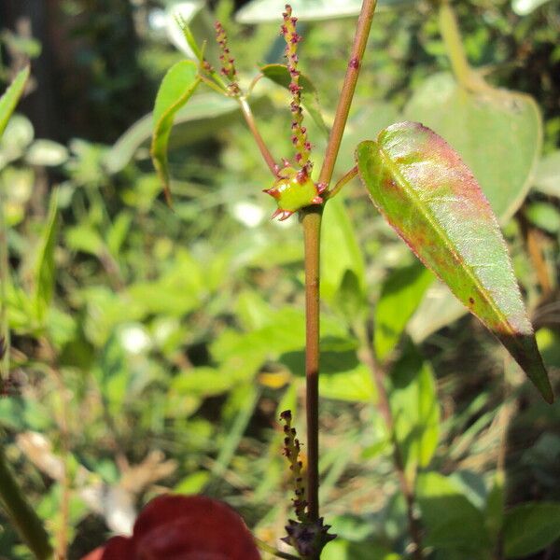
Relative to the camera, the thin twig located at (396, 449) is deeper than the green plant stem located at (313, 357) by 2.6 inches.
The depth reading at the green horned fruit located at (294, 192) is 5.5 inches.
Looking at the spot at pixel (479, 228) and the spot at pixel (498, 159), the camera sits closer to the spot at pixel (479, 228).
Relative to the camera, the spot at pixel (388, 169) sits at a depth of 5.5 inches.
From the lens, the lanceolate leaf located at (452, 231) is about 5.3 inches away.
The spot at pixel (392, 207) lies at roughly 5.4 inches from the camera.
